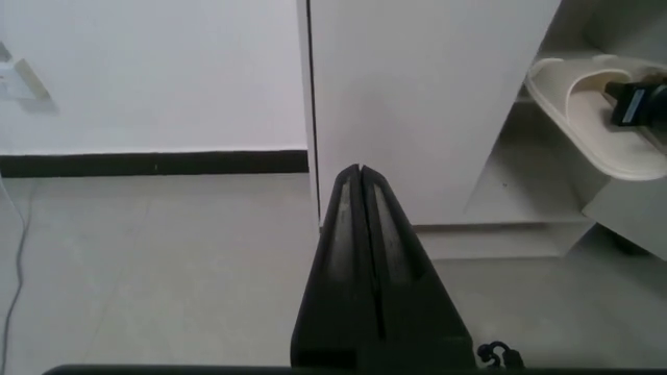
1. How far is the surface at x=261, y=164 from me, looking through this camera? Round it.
The camera is 0.66 metres from the surface at x=261, y=164.
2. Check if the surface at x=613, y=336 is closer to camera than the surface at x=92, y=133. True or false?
True.
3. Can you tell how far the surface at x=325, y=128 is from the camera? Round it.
About 0.35 metres from the camera.
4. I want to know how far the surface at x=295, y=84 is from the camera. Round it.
About 0.55 metres.
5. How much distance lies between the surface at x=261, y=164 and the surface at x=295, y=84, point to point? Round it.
Looks like 0.18 metres.
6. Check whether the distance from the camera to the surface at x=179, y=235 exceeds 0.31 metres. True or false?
True.
